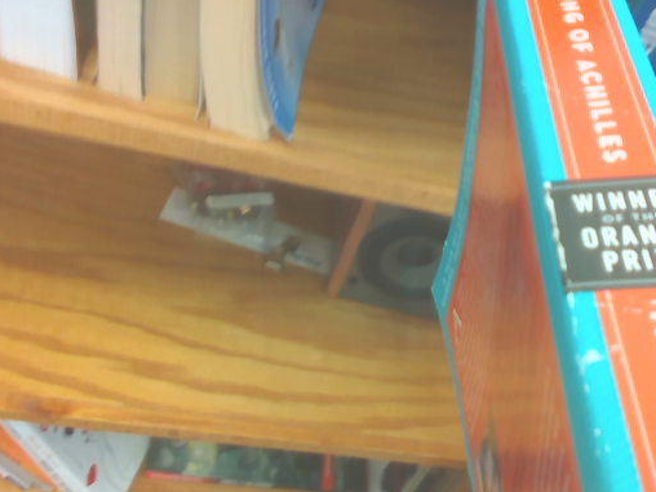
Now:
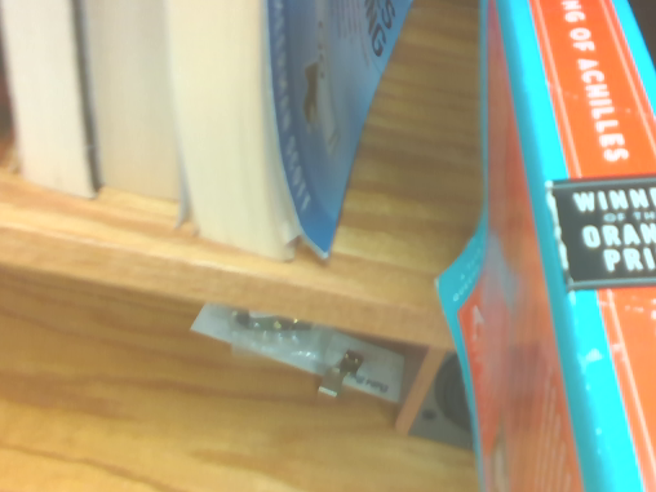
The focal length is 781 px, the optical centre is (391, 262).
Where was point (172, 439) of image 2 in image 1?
[154, 297]
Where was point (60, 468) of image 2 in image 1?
[69, 316]
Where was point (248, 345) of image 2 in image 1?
[208, 230]
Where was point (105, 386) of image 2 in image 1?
[96, 258]
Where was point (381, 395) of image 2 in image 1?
[315, 269]
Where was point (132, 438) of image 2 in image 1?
[123, 296]
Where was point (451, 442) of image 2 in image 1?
[369, 300]
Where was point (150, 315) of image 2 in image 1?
[126, 205]
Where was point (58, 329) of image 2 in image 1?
[53, 215]
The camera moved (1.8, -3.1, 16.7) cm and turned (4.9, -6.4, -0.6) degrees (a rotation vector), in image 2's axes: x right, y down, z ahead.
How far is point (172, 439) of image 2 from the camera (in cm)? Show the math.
Match in image 1: (154, 297)
Lens distortion: small
Without the rotation = (154, 297) rotated by (-4.9, 6.4, 0.6) degrees = (245, 361)
Parallax in y = 361 - 439 = -78 px
Pixels from centre = 361 - 262 = 99 px
Depth = (focal length * move down - pixels from centre * move ahead) / parallax = (781 * (-3.1) - 99 * 16.7) / (-78) = (-2421.1 - 1653.3) / (-78) = -4074.4 / (-78) = 52.2 cm
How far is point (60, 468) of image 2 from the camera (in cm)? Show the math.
Match in image 1: (69, 316)
Lens distortion: small
Without the rotation = (69, 316) rotated by (-4.9, 6.4, 0.6) degrees = (164, 377)
Parallax in x = 164 - 60 = 104 px
Pixels from centre = 164 - 391 = -227 px
Depth = (focal length * move right - pixels from centre * move ahead) / parallax = (781 * 1.8 - (-227) * 16.7) / 104 = (1405.8 - (-3790.9)) / 104 = 5196.7 / 104 = 50.0 cm
